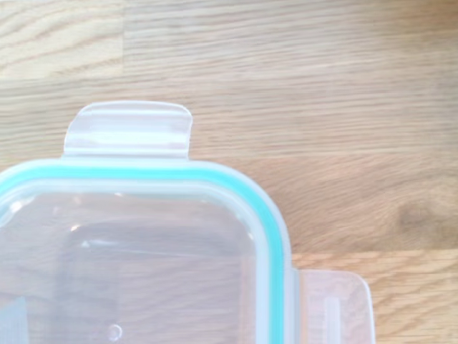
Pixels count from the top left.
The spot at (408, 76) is 0.000 meters above the work surface.
